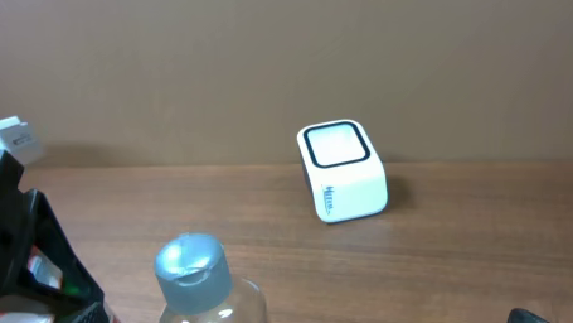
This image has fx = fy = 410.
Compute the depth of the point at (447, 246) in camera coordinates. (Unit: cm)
approx. 41.6 centimeters
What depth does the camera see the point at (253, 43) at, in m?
approx. 0.617 meters
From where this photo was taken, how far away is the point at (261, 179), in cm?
approx. 64.2 centimeters
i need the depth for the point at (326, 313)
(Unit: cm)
approx. 35.7 centimeters
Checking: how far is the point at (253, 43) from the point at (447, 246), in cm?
approx. 39.6 centimeters
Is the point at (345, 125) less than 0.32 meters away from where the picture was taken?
no
